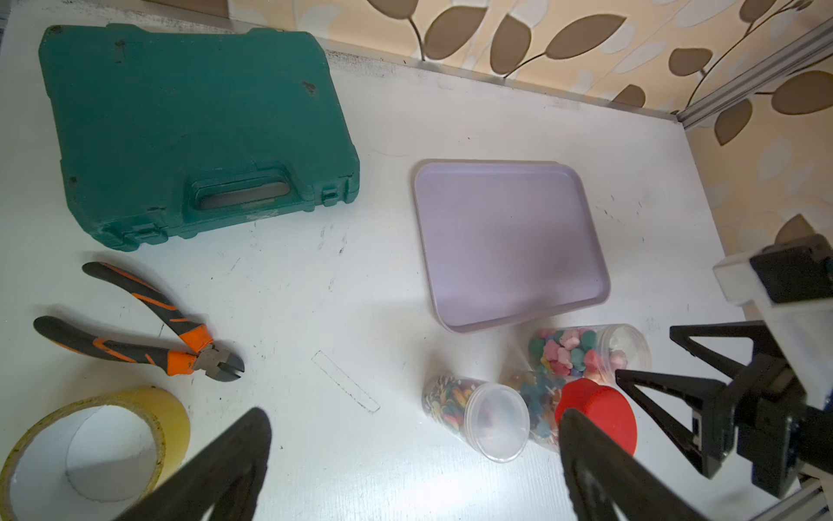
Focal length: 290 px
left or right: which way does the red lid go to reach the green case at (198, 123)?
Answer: Left
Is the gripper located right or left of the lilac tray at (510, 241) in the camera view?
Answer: Left
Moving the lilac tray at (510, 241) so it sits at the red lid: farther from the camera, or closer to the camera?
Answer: Closer
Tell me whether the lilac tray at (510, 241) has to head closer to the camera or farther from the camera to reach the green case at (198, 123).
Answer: Closer
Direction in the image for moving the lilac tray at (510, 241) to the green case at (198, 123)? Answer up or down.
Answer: Up
